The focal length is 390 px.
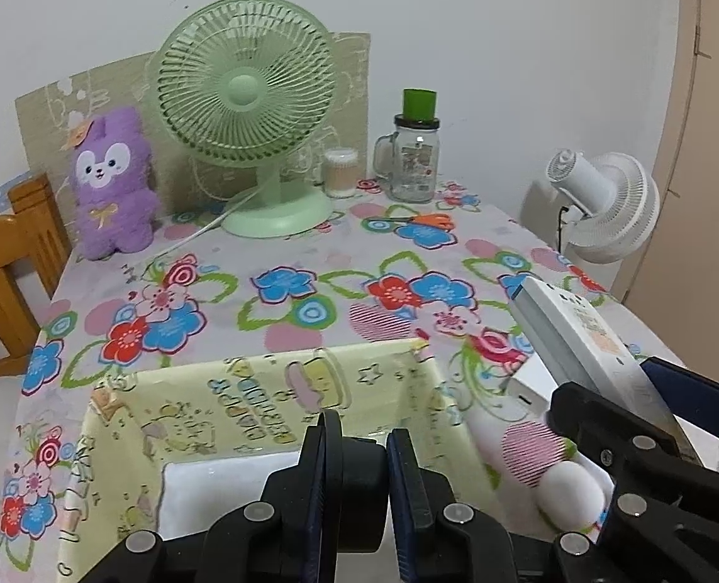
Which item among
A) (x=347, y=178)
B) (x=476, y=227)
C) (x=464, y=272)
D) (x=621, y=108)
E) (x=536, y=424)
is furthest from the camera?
(x=621, y=108)

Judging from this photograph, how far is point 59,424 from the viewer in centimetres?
25.6

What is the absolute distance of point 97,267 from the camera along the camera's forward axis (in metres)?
0.468

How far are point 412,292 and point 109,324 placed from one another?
1.123ft

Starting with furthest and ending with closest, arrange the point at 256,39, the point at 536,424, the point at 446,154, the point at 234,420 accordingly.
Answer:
the point at 446,154 → the point at 256,39 → the point at 536,424 → the point at 234,420

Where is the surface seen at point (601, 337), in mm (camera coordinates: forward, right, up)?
(134, 98, -16)

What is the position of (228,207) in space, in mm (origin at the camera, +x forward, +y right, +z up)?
(559, -198, 133)

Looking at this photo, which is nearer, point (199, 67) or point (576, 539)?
point (576, 539)

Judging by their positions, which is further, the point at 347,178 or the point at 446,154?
the point at 446,154

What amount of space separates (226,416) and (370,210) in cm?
43.7

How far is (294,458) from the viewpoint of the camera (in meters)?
0.242

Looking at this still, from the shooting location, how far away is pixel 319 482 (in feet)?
0.279

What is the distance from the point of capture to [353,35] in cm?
55.3

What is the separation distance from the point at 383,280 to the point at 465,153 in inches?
19.09

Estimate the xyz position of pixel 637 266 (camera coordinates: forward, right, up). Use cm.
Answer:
(114.2, 100.4, 12.5)

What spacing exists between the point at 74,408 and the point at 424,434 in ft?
1.011

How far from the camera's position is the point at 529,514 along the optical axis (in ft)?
0.706

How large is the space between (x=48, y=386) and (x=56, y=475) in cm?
11.6

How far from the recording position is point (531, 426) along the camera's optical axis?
277 mm

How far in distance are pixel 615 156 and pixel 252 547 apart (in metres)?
1.009

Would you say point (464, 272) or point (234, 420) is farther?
point (464, 272)

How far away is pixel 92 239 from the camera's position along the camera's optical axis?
1.514 feet

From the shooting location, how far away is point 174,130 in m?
0.393
